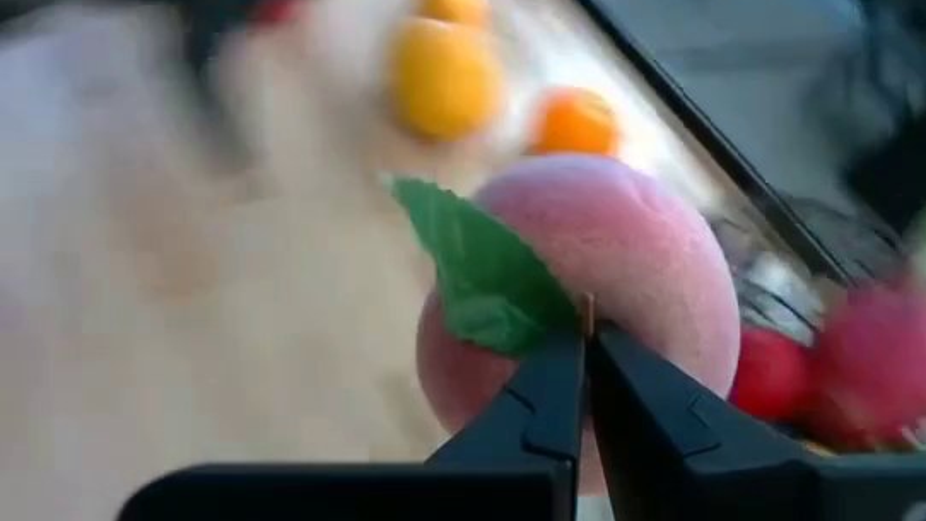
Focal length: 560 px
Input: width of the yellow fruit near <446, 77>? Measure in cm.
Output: 7.6 cm
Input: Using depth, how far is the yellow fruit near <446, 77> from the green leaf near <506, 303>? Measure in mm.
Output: 305 mm
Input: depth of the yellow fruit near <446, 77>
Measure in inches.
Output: 14.8 in
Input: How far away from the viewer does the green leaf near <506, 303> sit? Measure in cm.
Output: 10.6 cm
